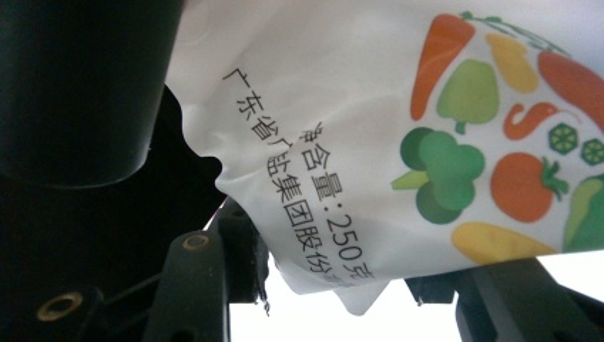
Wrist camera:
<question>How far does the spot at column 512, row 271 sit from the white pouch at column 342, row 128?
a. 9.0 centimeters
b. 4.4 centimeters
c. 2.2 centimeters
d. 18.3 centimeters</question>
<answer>b</answer>
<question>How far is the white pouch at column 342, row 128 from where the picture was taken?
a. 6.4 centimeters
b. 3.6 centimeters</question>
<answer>a</answer>
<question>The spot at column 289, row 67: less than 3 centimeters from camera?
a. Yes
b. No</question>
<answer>b</answer>
